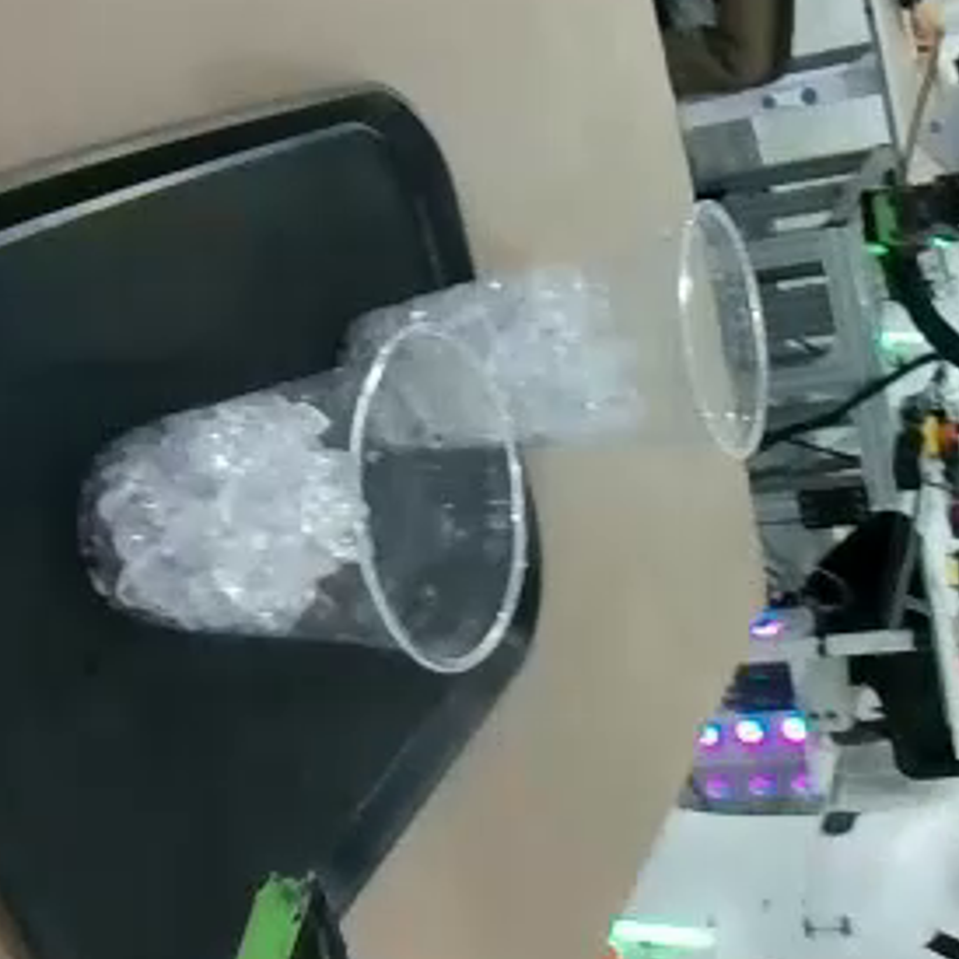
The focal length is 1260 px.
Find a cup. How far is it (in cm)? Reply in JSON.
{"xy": [313, 505], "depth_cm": 30.0}
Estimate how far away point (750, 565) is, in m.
1.001
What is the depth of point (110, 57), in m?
0.351
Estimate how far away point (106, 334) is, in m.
0.351
